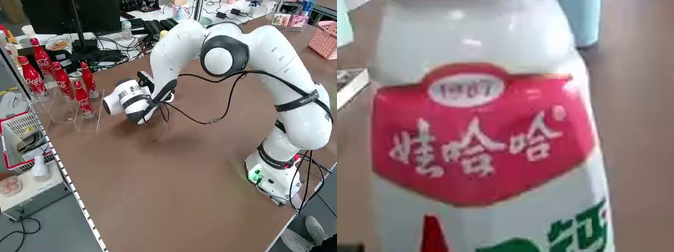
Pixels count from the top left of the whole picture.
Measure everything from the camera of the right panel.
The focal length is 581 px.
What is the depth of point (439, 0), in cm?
11.4
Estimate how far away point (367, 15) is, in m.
0.94
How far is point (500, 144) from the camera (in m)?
0.11
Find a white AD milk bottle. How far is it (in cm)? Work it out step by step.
Pixel: (497, 176)
Edge pixels: (372, 168), (600, 143)
Size in pixels = sqrt((600 - 372)^2 + (168 - 143)^2) = 229 px
Real size ≈ 4.8 cm
Depth = focal length * real size / size in pixels = 581 * 4.8 / 229 = 12.2 cm
